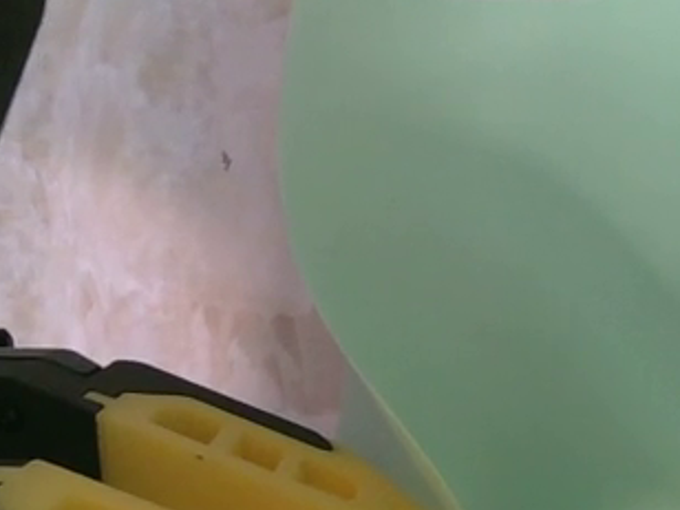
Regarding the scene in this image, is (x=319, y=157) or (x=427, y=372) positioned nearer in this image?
(x=427, y=372)

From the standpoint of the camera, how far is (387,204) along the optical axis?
0.16 m

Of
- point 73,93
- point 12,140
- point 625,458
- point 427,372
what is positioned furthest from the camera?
point 12,140

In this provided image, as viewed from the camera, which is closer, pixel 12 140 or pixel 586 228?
pixel 586 228

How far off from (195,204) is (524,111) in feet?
0.39

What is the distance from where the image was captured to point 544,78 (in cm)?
12.8

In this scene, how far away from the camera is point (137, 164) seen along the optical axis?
263 millimetres

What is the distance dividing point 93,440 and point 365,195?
0.07 meters

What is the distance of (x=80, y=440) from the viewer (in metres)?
0.13

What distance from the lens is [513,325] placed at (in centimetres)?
13.1

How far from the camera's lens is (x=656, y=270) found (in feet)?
0.36

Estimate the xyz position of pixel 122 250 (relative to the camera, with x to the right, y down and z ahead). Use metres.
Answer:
(-0.065, -0.001, 0.273)

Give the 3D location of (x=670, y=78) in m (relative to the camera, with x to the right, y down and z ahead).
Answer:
(0.042, -0.023, 0.110)

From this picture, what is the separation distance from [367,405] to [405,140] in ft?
0.16

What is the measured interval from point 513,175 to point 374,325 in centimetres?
4.3

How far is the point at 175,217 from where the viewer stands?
241 millimetres

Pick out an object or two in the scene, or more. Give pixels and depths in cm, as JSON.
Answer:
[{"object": "pale mint-green thin paper sheet", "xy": [623, 292], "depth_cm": 11.4}]

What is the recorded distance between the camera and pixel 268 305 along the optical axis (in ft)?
0.65
